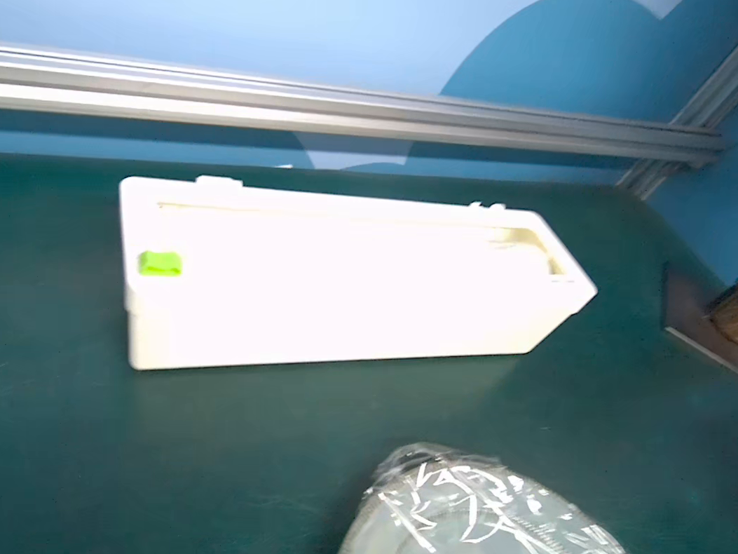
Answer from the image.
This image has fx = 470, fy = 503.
### Distance from camera: which is greater, pixel (551, 88) or pixel (168, 237)?
pixel (551, 88)

### So how far away from us is pixel (139, 335) in this picture?
about 0.247 m

### what depth is pixel (41, 106) at
about 0.310 m

